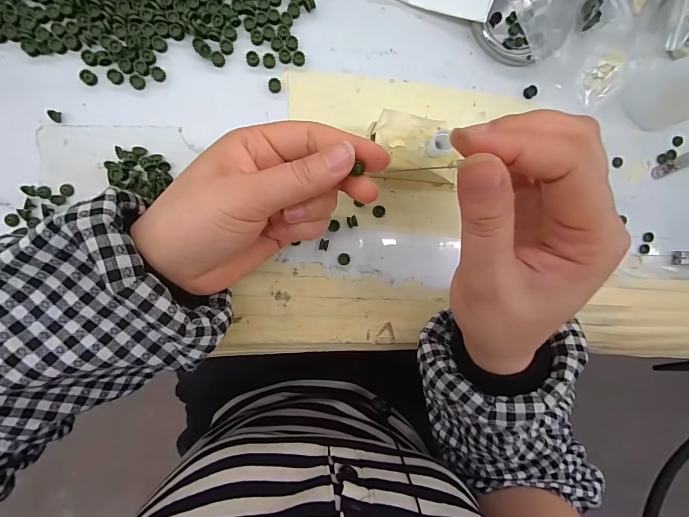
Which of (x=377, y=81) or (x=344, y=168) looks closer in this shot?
(x=344, y=168)

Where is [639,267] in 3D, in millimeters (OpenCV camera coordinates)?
(242, 8, 287)

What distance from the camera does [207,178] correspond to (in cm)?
16.5

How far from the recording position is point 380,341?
0.860ft

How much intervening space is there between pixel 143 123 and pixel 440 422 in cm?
31.8

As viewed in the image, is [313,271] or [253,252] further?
[313,271]

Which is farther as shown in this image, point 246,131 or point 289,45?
point 289,45

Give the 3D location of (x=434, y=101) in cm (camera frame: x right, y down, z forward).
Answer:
(6.7, -11.7, 26.0)

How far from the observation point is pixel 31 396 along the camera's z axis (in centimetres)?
18.1

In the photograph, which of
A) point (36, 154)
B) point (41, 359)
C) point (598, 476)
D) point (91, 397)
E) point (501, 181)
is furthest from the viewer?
point (598, 476)

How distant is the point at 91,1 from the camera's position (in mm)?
222

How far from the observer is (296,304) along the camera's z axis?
10.02 inches

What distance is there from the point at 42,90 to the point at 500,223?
288mm

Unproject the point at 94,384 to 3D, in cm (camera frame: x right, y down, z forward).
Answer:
(-14.3, 7.2, 20.0)

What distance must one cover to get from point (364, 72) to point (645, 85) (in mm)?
213

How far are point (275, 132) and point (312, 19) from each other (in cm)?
12.1

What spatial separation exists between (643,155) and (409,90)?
0.662 ft

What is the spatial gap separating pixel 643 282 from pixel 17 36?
1.582ft

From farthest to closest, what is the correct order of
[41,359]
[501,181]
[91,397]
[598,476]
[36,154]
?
[598,476] > [36,154] > [91,397] > [41,359] > [501,181]

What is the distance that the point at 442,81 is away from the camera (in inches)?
10.25

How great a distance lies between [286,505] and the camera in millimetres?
200

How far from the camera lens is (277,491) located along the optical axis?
0.206m

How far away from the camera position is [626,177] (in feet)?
0.934
